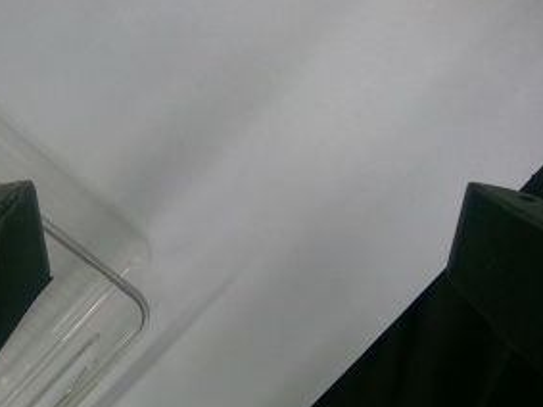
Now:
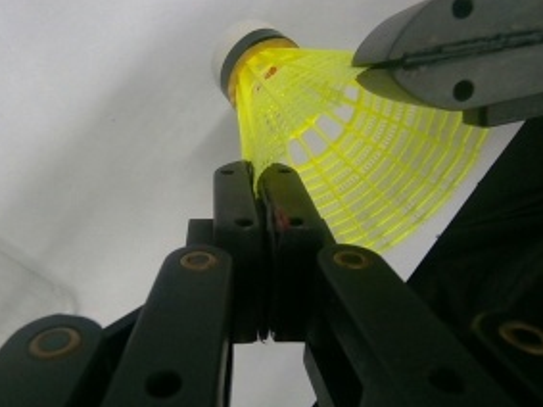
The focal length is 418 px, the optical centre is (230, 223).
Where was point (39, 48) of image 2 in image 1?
[140, 12]
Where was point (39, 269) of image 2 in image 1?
[119, 213]
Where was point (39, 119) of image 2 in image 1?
[133, 77]
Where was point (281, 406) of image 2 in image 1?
[318, 365]
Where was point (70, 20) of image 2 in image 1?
out of view
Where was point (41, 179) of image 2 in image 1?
[129, 132]
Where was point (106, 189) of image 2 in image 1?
[185, 146]
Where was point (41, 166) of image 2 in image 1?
[131, 120]
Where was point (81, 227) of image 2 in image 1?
[160, 179]
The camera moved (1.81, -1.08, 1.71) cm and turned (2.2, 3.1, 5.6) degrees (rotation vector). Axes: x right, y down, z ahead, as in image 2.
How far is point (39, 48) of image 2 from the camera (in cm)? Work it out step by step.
Same point in image 1: (140, 12)
Lens distortion: small
Corrected for the turn = (140, 12) rotated by (-2.2, -3.1, -5.6) degrees = (98, 40)
Parallax in x = 98 − 39 = 59 px
Pixels from centre = 98 − 230 = -132 px
Depth = (focal length × move right − pixels from centre × move ahead) / parallax = (418 × 1.81 − (-132) × 1.71) / 59 = (756.58 − (-225.72)) / 59 = 982.3 / 59 = 16.6 cm
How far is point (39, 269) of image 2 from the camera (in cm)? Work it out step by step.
Same point in image 1: (119, 213)
Lens distortion: small
Corrected for the turn = (119, 213) rotated by (-2.2, -3.1, -5.6) degrees = (95, 241)
Parallax in x = 95 − 39 = 56 px
Pixels from centre = 95 − 230 = -135 px
Depth = (focal length × move right − pixels from centre × move ahead) / parallax = (418 × 1.81 − (-135) × 1.71) / 56 = (756.58 − (-230.85)) / 56 = 987.43 / 56 = 17.6 cm
